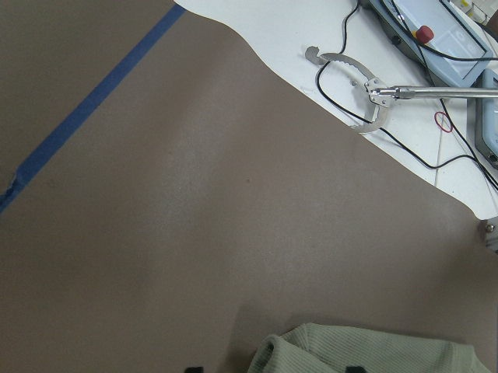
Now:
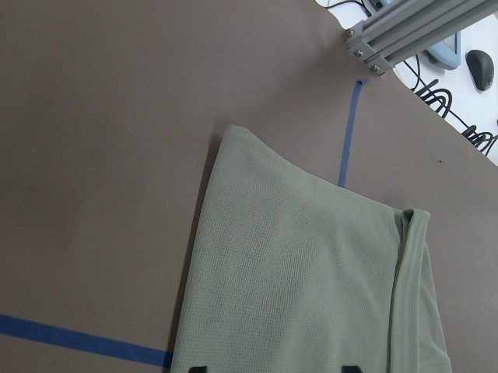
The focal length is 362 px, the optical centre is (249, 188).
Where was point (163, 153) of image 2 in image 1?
out of view
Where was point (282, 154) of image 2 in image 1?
out of view
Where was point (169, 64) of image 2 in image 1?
[287, 305]
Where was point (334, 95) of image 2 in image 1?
[477, 309]
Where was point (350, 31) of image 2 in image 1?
[489, 225]
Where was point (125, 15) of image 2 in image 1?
[242, 249]
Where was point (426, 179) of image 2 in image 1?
out of view
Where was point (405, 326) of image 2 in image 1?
out of view
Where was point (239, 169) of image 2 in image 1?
out of view
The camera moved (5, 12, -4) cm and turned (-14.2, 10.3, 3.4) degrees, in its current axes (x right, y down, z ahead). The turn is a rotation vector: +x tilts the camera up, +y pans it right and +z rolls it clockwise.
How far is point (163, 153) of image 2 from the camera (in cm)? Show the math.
Same point in image 1: out of view, so can't triangulate
Depth by eye ≈ 28.3 cm
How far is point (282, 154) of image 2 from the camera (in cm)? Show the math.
Same point in image 1: out of view, so can't triangulate
Depth by eye ≈ 35.3 cm
